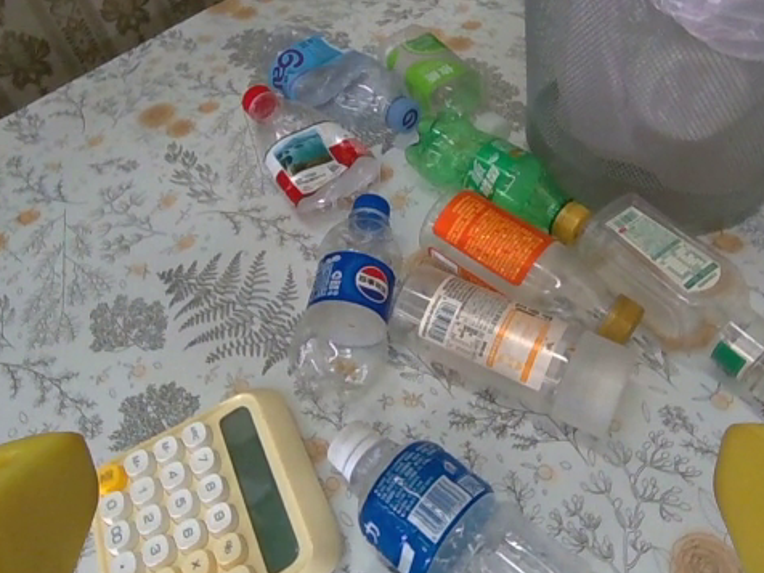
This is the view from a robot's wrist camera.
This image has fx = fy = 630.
[request] Which way is the blue label at pixel (427,490) from the hand, and how far along each of the hand's axes?
Options: 2 centimetres to the right, 19 centimetres down and 16 centimetres forward | 2 centimetres to the right, 19 centimetres up and 16 centimetres forward
[reply] 2 centimetres to the right, 19 centimetres down and 16 centimetres forward
[request] what's the side-to-side gap from the fingers to the green bottle at pixel (455,156)
Options: 5 centimetres to the left | 5 centimetres to the right
[reply] 5 centimetres to the right
[request] teleop check: sideways distance from claw to the yellow calculator at pixel (212,511)?
Options: 11 centimetres to the right | 11 centimetres to the left
[reply] 11 centimetres to the left
[request] From the tips of the fingers, how far forward along the approach axis is the yellow calculator at pixel (212,511)?
Options: 19 centimetres | 9 centimetres
[reply] 19 centimetres
[request] How much do I need to move up or down, in my own frame, to center the gripper on the yellow calculator at pixel (212,511)?
Options: 23 centimetres down | 23 centimetres up
[reply] 23 centimetres down
